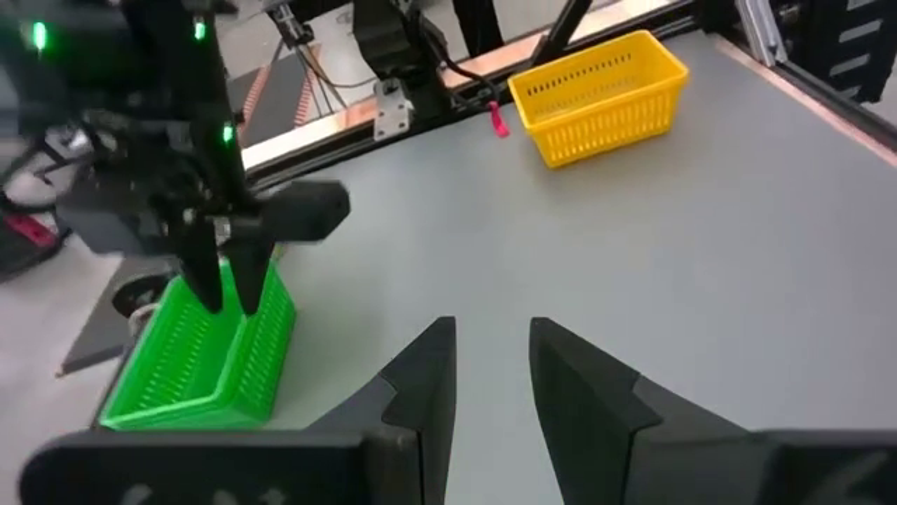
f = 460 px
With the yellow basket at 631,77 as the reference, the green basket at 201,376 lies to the left in the picture.
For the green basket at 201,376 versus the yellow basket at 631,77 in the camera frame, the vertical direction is down.
